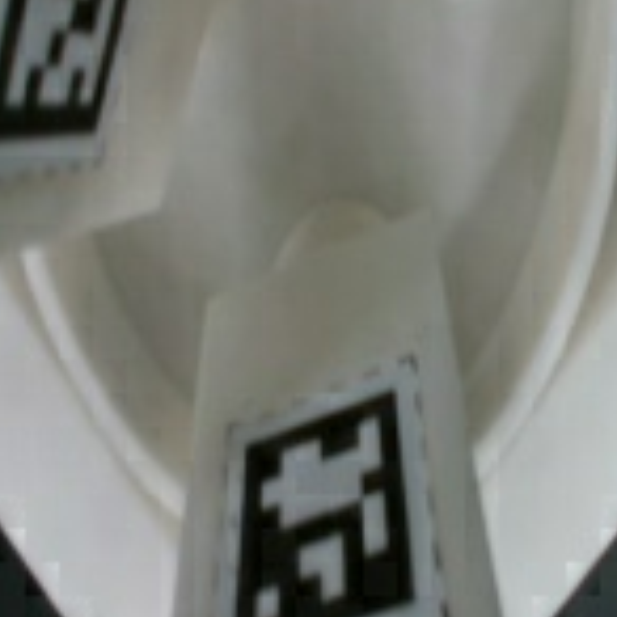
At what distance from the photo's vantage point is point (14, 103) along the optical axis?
70 mm

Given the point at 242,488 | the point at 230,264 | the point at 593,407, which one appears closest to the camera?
the point at 242,488

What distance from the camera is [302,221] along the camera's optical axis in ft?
0.426

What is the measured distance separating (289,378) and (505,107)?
2.27 inches

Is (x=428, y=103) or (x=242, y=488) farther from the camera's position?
(x=428, y=103)

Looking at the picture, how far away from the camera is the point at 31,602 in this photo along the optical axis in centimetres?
15.5

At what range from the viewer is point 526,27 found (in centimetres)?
12.0

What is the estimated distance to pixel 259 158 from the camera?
129 mm

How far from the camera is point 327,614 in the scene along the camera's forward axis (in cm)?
7.0

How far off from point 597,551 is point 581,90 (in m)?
0.045

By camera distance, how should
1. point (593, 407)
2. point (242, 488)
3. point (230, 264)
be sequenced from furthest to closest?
point (230, 264)
point (593, 407)
point (242, 488)

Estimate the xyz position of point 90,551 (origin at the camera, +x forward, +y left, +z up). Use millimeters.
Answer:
(120, 39, -24)

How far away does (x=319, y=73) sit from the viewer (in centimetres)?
12.5

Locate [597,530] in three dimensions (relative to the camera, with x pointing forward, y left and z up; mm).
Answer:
(114, -51, -22)

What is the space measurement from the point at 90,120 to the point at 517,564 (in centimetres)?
8.1

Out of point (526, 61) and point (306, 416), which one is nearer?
point (306, 416)

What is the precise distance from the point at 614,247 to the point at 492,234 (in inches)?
0.85

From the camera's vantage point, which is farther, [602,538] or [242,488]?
[602,538]

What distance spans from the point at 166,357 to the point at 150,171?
1.43 inches

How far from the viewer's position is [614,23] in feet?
0.332

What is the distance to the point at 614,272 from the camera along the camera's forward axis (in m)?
0.111

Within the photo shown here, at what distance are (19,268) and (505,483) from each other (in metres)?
0.085

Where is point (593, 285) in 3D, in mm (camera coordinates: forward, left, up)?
(114, -49, 2)
